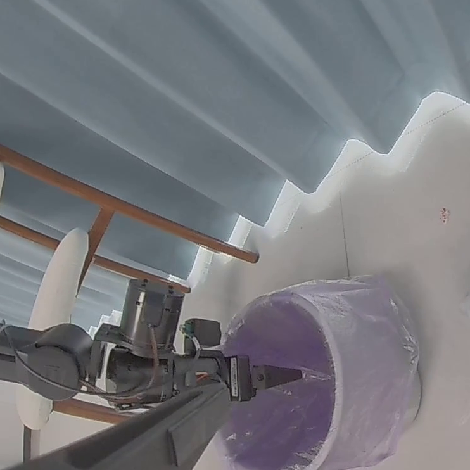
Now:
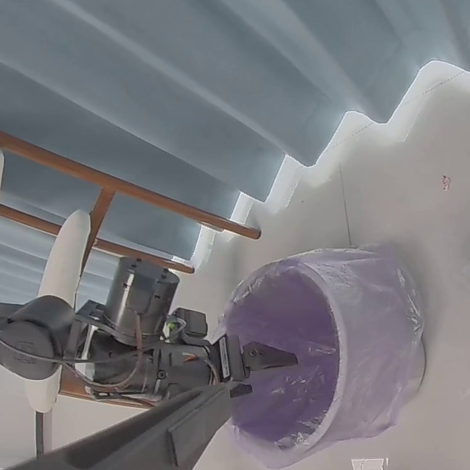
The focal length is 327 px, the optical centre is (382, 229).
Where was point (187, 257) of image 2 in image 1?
[183, 277]
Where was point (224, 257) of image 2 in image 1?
[221, 280]
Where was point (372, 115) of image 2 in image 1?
[373, 145]
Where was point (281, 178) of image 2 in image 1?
[281, 204]
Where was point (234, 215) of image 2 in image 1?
[232, 238]
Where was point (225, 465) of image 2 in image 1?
out of view
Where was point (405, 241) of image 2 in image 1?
[403, 272]
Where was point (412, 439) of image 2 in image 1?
out of view
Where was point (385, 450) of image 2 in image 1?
out of view
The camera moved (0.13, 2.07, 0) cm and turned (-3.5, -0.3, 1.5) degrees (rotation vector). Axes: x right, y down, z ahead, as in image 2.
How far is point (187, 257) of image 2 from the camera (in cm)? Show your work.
In image 1: (183, 277)
Lens distortion: too large to triangulate
Depth by eye ≈ 95.8 cm
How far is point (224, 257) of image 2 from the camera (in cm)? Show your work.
In image 1: (221, 280)
Lens distortion: too large to triangulate
Depth by eye ≈ 90.6 cm
